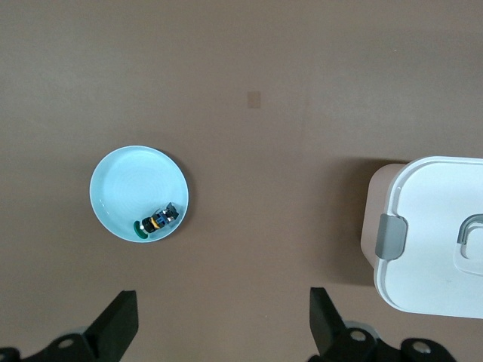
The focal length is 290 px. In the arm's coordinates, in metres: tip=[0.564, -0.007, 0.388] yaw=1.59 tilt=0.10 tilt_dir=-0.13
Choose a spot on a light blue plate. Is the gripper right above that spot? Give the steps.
Light blue plate: at (136, 180)
Spot straight below the gripper: (241, 179)
Error right in the image ≈ -0.197 m
Error up in the image ≈ 0.001 m
Image right, in the arm's axes = (cos(yaw), sin(yaw)) = (cos(1.59), sin(1.59)) = (-0.019, 1.000)
Image up, in the arm's axes = (-sin(yaw), cos(yaw)) = (-1.000, -0.019)
Move = error right × image right + error up × image up = -0.197 × (-0.019, 1.000) + 0.001 × (-1.000, -0.019) = (0.003, -0.197) m
Goal = tip + move = (0.564, -0.007) + (0.003, -0.197) = (0.567, -0.204) m
Length of the move = √(0.003² + (-0.197)²) = 0.197 m
Lined up (within 0.02 m)? 0.197 ≥ 0.02, so no
